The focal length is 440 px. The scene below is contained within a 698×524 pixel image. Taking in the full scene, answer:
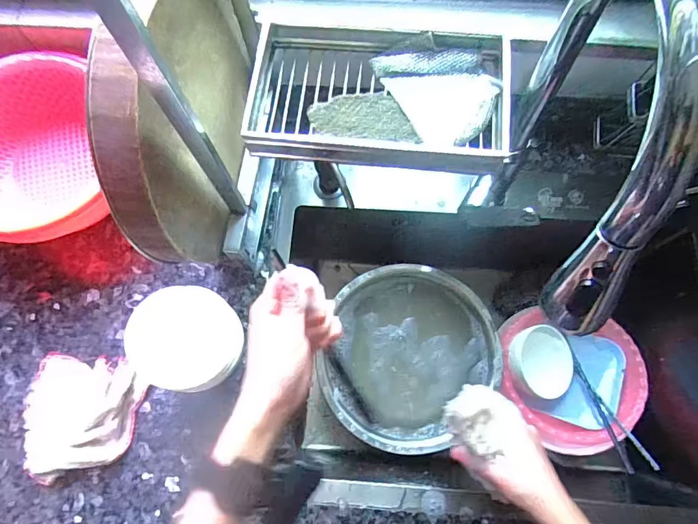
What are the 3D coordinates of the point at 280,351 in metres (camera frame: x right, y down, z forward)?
(-0.054, 0.071, 0.345)

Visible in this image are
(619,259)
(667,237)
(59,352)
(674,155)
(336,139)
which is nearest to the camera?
(674,155)

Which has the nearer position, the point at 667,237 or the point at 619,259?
the point at 619,259

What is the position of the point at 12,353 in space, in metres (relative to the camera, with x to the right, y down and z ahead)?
(-0.442, 0.121, 0.574)

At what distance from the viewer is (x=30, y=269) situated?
609 millimetres

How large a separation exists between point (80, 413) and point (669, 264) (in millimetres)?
812

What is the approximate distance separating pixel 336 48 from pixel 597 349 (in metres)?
0.583

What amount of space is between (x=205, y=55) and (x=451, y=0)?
0.844ft

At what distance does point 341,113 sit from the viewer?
0.468m

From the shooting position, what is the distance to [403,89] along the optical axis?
0.481 m

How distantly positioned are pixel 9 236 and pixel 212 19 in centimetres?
35.4

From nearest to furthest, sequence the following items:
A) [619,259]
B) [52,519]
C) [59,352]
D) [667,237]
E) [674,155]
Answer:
1. [674,155]
2. [619,259]
3. [52,519]
4. [59,352]
5. [667,237]

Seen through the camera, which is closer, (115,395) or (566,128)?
(115,395)

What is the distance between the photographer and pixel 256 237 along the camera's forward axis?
23.53 inches

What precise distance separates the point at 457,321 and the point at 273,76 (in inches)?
17.93

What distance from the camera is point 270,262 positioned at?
0.607 metres

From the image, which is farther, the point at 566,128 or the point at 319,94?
the point at 566,128

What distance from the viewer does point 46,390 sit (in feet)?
1.808

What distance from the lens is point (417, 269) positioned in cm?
73.1

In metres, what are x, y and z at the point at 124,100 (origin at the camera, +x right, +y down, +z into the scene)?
(-0.175, -0.125, 0.339)

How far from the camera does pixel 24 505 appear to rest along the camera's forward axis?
0.514 m

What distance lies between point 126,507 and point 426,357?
17.25 inches

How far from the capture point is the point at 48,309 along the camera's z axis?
589 mm
